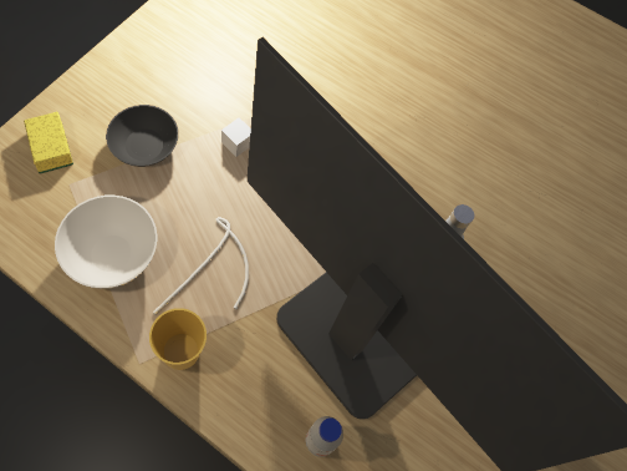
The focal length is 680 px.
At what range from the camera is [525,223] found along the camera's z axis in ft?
4.15

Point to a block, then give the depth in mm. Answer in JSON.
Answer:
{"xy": [236, 137], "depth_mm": 1216}

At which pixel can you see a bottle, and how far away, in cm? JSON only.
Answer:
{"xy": [324, 436], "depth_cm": 96.3}

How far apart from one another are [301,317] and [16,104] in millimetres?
1272

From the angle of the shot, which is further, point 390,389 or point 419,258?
point 390,389

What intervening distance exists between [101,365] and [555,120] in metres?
1.17

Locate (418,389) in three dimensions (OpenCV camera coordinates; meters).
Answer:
(0.165, 0.242, 1.118)

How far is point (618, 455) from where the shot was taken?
1117 mm

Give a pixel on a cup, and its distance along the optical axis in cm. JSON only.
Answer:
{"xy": [178, 338], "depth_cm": 109.6}

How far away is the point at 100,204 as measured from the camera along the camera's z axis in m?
1.13

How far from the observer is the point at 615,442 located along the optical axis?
0.69 m

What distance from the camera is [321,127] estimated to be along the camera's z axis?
2.568 feet

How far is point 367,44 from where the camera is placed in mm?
1395

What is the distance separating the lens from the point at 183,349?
3.576 ft

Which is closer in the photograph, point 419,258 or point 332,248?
point 419,258

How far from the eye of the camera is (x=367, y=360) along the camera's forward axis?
1.11 m

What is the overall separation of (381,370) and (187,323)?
31.6 cm

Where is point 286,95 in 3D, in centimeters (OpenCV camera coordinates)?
(-3.2, -16.7, 80.3)

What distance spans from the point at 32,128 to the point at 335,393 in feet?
2.26

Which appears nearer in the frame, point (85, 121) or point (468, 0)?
point (85, 121)
